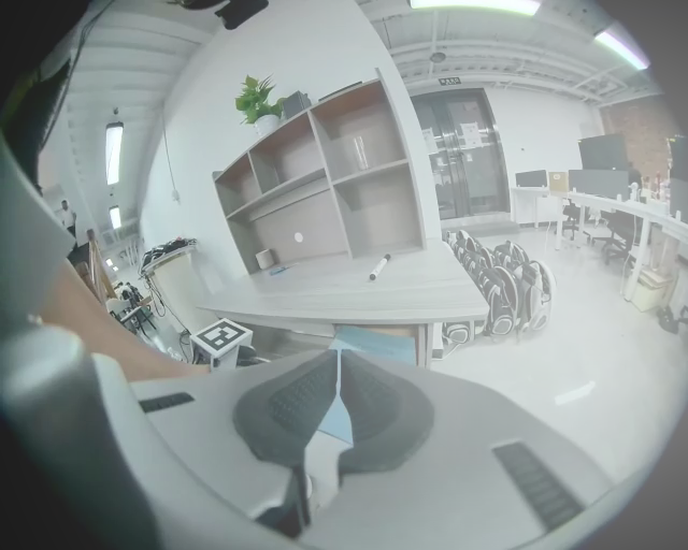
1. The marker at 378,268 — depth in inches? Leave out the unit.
16.8
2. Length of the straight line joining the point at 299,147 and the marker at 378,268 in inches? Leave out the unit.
24.4
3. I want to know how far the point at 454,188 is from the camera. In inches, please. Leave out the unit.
100.5
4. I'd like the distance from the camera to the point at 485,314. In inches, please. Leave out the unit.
7.4
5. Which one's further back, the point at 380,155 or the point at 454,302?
point at 380,155
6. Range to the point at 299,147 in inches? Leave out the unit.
23.2
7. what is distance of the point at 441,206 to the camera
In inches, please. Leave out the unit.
110.2
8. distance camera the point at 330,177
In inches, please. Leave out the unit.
19.2
